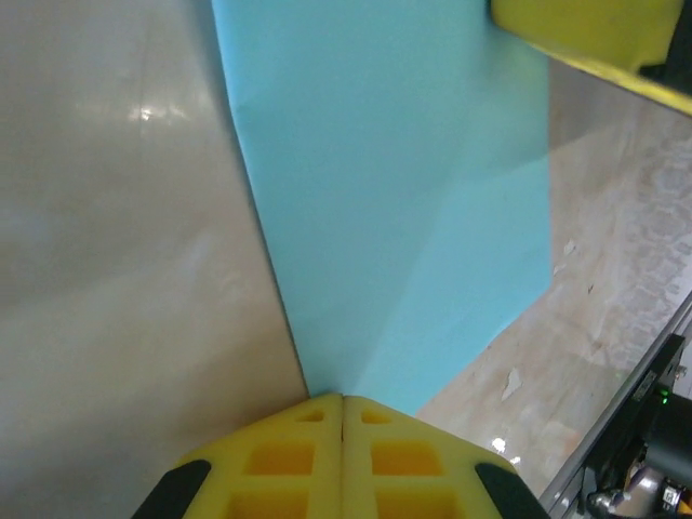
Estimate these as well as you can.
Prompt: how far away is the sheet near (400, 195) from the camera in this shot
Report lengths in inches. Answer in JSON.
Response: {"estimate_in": 3.6}

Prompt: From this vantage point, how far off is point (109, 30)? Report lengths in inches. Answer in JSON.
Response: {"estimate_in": 2.0}

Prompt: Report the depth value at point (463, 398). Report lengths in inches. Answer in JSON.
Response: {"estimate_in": 5.3}

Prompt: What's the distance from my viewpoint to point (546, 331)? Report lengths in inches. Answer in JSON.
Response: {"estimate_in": 6.6}

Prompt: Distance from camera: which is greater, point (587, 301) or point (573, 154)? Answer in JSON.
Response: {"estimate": "point (587, 301)"}

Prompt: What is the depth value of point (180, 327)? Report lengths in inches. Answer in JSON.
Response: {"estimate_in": 2.6}

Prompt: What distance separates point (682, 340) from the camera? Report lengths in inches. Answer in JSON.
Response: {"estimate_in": 15.1}

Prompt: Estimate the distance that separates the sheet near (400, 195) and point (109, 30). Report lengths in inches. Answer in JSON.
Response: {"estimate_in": 2.3}

